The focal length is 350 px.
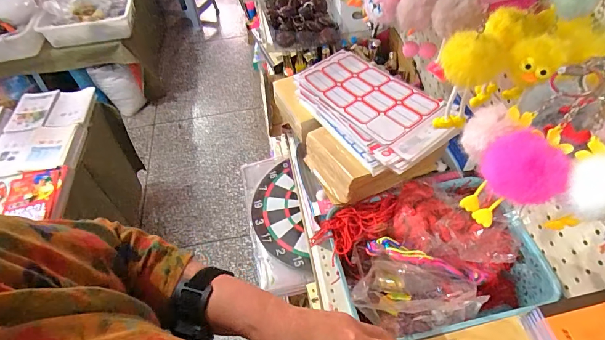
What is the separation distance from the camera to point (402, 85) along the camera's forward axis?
0.565 metres

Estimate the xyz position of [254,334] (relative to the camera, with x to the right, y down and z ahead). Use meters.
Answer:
(-0.044, 0.152, 0.325)

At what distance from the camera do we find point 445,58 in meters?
0.351

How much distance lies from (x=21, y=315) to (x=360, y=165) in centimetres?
40.3

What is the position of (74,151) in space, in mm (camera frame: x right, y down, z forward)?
(-701, -58, 1062)

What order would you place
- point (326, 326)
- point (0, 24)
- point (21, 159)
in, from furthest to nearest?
1. point (0, 24)
2. point (21, 159)
3. point (326, 326)

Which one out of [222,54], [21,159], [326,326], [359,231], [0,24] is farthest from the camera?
[222,54]

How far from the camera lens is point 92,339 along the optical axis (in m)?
0.205

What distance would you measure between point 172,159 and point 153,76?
2.078 ft

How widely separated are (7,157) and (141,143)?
79.4 cm

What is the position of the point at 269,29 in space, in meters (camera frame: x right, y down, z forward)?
(-0.078, -0.330, 0.819)

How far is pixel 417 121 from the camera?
507 millimetres

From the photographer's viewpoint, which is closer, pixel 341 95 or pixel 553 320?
pixel 553 320

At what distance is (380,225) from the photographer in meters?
0.507

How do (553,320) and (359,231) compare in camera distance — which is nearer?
(553,320)

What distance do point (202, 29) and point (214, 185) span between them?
4.791ft

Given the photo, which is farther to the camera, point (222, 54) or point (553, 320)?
point (222, 54)

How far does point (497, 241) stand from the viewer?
47.3cm

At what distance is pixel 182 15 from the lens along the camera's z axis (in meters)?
2.394

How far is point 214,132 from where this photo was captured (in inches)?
73.16

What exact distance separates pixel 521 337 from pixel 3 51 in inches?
84.11

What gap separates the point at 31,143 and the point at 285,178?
0.831 metres

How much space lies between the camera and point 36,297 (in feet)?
0.640
